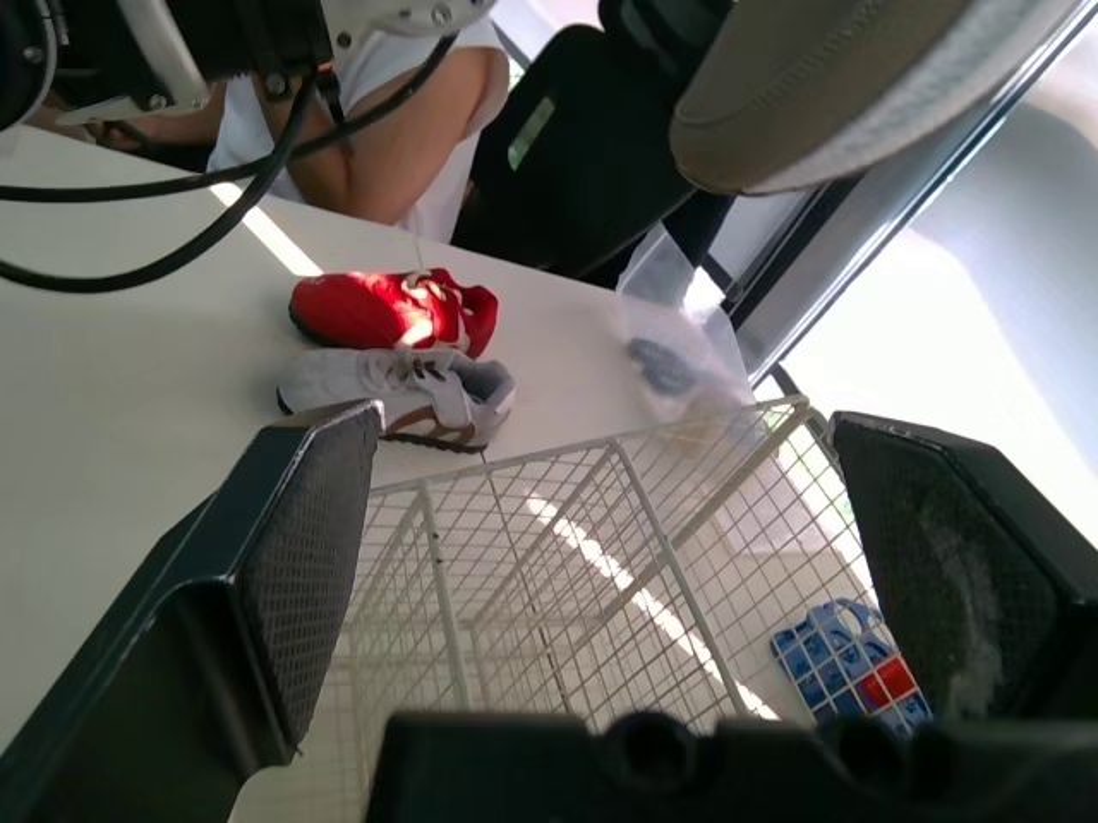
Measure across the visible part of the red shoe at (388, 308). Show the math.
Physical size ≈ 17.0 cm
Opposite edges: (290, 301), (496, 316)
Size in pixels = sqrt((496 - 290)^2 + (316 - 301)^2) = 207 px
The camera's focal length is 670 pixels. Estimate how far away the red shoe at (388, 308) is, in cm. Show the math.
Distance from the camera = focal length * physical size / size in pixels = 670 * 17.0 / 207 = 55.0 cm
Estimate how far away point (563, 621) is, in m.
0.436
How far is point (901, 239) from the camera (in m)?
1.141
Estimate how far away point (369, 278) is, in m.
0.530
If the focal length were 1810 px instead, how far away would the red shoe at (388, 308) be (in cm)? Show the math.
Distance from the camera = focal length * physical size / size in pixels = 1810 * 17.0 / 207 = 148.6 cm
